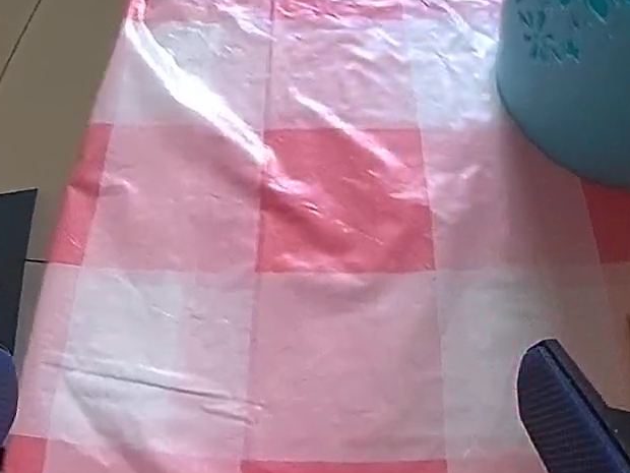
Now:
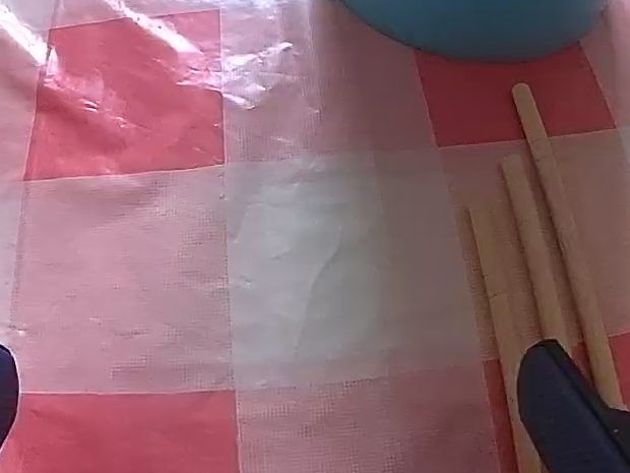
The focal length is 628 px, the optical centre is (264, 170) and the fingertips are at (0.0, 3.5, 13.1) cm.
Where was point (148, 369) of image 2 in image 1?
[374, 442]
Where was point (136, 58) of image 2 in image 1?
[350, 167]
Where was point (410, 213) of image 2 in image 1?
[581, 319]
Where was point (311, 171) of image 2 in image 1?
[504, 280]
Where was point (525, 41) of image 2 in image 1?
out of view
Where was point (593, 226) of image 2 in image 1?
out of view
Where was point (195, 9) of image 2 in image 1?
[398, 126]
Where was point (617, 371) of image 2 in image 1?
out of view
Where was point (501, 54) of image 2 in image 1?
out of view
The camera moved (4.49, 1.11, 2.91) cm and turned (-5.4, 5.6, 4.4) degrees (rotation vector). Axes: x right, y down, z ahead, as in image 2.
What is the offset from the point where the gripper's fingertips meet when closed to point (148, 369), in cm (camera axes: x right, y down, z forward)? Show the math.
Same point in image 1: (374, 442)
Lens distortion: too large to triangulate
Depth by eye ≈ 13.4 cm
Right of the camera ≈ -2.6 cm
Down from the camera ≈ 4.5 cm
From the fingertips = (right, down, depth) - fingertips = (-2.6, 4.5, 13.4) - (0.0, 3.5, 13.1) = (-2.6, 1.0, 0.3) cm
Would the fingertips close on that exact spot? maybe
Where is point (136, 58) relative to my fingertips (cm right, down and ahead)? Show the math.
Same point in image 1: (350, 167)
Lens distortion: small
Corrected for the turn = (350, 167) rotated by (5.4, -5.6, -4.4) degrees = (286, 104)
Parallax in x = 286 - 136 = 150 px
Pixels from centre = 286 - 264 = 22 px
Depth = (focal length * move right - pixels from centre * move ahead) / parallax = (628 * 4.49 - 22 * 2.91) / 150 = (2819.72 - 64.02) / 150 = 2755.7 / 150 = 18.4 cm
Right of the camera = (x - centre x) * depth / focal length = (136 - 264) * 18.4 / 628 = -3.8 cm
Down from the camera = (y - centre y) * depth / focal length = (58 - 170) * 18.4 / 628 = -3.3 cm
From the fingertips = (right, down, depth) - fingertips = (-3.8, -3.3, 18.4) - (0.0, 3.5, 13.1) = (-3.8, -6.8, 5.3) cm
Would the fingertips close on that exact spot? no
